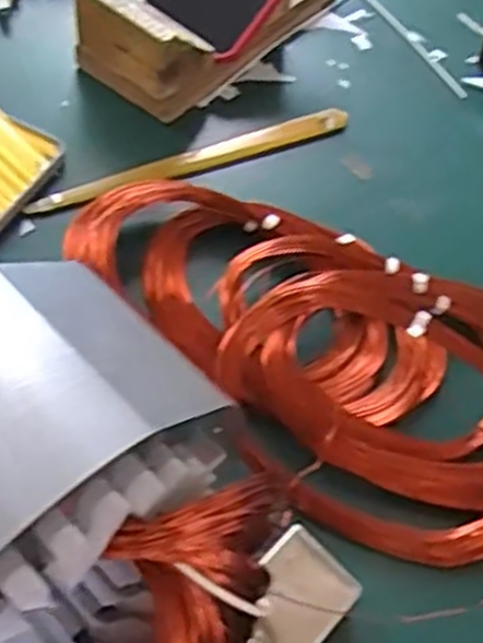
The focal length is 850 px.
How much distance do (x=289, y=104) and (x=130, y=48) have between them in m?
0.119

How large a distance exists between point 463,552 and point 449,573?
11mm

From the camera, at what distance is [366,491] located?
0.416 metres

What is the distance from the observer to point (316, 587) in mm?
367

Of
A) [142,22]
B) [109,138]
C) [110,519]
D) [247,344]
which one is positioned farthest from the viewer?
[109,138]

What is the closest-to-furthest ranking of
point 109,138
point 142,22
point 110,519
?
point 110,519
point 142,22
point 109,138

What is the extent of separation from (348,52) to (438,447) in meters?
0.309

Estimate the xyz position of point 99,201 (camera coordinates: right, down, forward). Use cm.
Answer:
(-8.0, -6.9, 48.1)

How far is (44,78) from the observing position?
0.560 meters

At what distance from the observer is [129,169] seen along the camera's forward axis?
0.505 metres

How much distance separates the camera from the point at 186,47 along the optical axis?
1.668 feet

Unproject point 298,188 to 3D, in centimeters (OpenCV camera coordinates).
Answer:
(3.6, -8.4, 53.1)

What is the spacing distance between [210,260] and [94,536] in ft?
0.862

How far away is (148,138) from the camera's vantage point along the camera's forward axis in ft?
1.741

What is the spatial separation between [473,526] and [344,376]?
3.67 inches

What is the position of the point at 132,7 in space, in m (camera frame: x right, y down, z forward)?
(-0.065, -0.188, 0.492)

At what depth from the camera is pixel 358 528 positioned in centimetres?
40.5

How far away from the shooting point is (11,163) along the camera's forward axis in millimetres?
496

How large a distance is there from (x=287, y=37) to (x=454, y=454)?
0.332 m

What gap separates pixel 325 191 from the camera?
0.532m

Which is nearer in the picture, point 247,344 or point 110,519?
point 110,519

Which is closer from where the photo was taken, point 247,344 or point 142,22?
point 247,344
